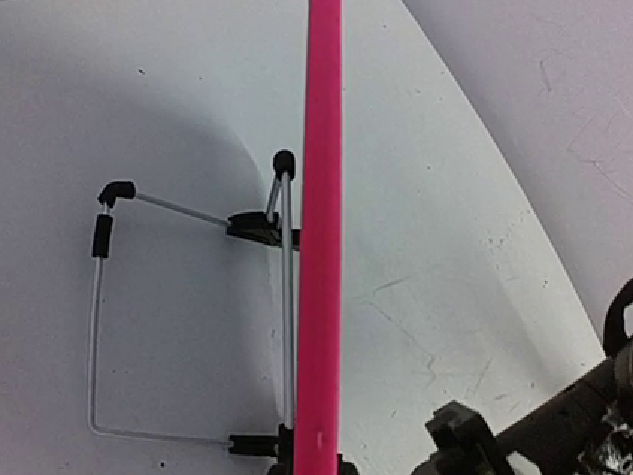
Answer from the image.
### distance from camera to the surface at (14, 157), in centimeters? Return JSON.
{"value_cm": 28.9}

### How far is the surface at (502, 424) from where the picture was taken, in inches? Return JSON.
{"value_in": 19.3}

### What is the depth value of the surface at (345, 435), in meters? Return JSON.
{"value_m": 0.370}

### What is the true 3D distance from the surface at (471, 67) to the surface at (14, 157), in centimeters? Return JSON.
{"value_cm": 62.7}

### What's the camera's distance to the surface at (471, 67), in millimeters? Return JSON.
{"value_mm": 702}

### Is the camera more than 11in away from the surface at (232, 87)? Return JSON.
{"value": true}

